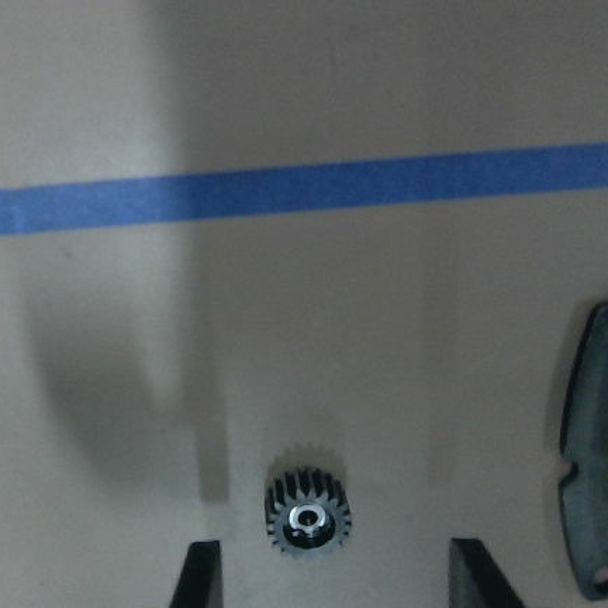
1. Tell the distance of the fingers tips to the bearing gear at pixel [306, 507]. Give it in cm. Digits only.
1.7
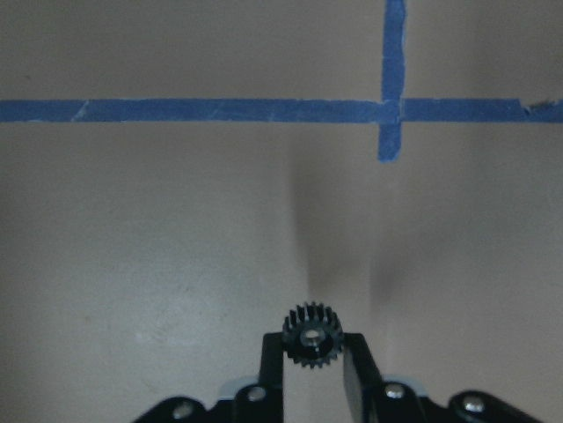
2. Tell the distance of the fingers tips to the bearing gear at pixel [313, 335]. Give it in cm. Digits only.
0.9
